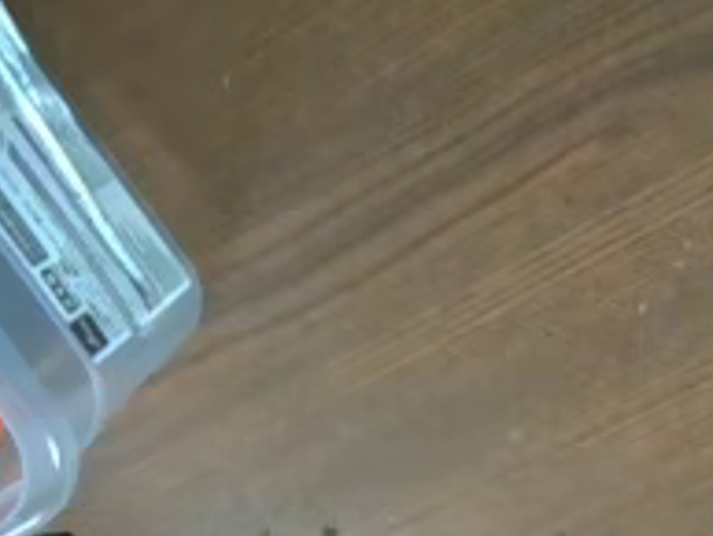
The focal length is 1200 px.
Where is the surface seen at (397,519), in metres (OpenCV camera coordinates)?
(0.014, 0.076, 0.380)

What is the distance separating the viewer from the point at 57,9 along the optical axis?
0.356 meters

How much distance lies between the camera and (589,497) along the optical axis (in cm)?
35.8

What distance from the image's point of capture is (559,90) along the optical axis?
0.318 m

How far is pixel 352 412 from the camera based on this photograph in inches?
14.65

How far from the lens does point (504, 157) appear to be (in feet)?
1.081

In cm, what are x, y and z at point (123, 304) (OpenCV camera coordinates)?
(-5.6, 0.9, 33.1)

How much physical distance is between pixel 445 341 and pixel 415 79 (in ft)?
0.253

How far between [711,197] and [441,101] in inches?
3.07

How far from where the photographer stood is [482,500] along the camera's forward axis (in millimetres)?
369

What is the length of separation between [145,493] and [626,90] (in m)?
0.198

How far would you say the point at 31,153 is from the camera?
1.077 ft

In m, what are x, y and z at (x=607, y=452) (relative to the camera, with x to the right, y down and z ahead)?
(0.074, 0.054, 0.351)

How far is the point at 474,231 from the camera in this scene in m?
0.340

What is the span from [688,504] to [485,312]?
0.083m

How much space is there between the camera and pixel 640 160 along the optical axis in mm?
317
